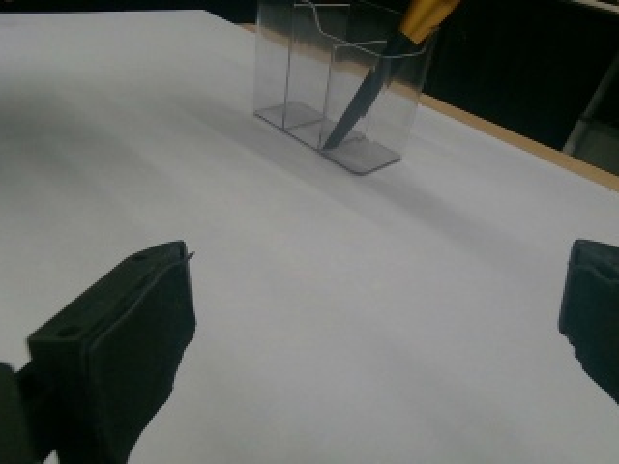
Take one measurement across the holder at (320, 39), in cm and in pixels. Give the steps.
Physical span ~ 13.3 cm
Edges: (256, 57), (416, 103)
Span in the image = sqrt((416 - 256)**2 + (103 - 57)**2) = 166 px
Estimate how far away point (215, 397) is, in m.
0.157
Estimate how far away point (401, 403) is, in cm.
17.0
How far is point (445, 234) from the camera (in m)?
0.271
